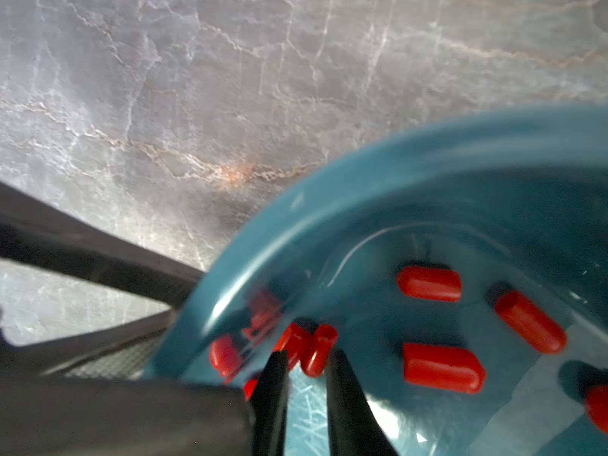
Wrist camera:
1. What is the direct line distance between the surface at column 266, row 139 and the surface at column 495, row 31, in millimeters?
80
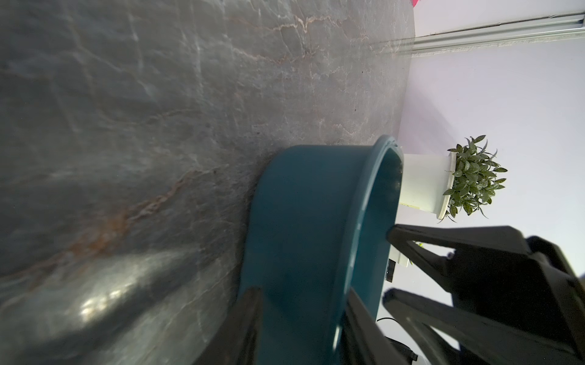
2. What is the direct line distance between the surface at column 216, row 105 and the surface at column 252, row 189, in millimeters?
49
